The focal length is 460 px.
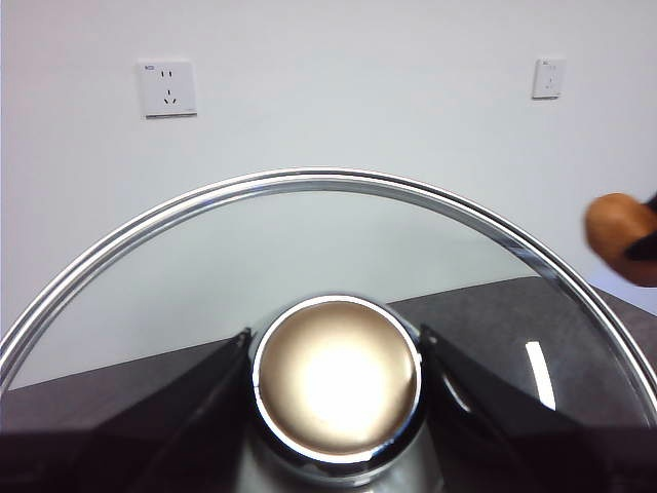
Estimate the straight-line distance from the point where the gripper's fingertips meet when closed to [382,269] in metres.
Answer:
0.892

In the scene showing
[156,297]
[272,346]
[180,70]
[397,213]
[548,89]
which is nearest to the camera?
[272,346]

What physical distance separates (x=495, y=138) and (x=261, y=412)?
112.0 cm

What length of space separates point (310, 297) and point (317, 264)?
86.1cm

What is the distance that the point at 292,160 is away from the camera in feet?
3.048

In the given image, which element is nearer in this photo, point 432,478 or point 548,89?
point 432,478

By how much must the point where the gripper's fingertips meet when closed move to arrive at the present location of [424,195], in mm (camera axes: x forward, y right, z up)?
(71, 39, 49)

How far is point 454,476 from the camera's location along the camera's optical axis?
0.100 metres

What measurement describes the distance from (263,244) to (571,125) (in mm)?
835

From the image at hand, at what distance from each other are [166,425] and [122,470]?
18 mm

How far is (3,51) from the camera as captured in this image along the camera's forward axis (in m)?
0.698

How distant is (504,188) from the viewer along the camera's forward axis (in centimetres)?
116.9

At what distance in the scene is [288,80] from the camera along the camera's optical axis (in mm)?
874

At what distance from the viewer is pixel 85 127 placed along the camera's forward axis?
774mm

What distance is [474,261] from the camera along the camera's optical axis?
3.400ft

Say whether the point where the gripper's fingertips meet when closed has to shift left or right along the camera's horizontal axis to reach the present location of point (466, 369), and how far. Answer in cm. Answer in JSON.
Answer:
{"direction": "right", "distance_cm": 2.8}

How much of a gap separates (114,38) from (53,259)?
0.385 meters

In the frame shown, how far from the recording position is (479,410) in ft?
0.283

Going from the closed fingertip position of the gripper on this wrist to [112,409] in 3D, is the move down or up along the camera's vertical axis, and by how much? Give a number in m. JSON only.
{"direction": "down", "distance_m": 0.232}

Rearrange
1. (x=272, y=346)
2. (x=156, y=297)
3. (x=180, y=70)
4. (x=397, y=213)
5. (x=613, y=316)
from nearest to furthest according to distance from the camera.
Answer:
(x=272, y=346) → (x=613, y=316) → (x=180, y=70) → (x=156, y=297) → (x=397, y=213)

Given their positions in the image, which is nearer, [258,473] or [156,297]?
[258,473]

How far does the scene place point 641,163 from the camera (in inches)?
51.81

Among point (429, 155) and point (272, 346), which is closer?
point (272, 346)

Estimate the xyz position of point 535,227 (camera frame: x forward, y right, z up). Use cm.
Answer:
(125.5, 53.4, 5.3)

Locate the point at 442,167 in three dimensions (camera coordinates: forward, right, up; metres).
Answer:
(1.075, 0.246, 0.183)

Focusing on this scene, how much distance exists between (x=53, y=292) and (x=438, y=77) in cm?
96.4

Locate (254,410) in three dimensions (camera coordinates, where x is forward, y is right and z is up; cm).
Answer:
(10.1, -1.8, -3.5)
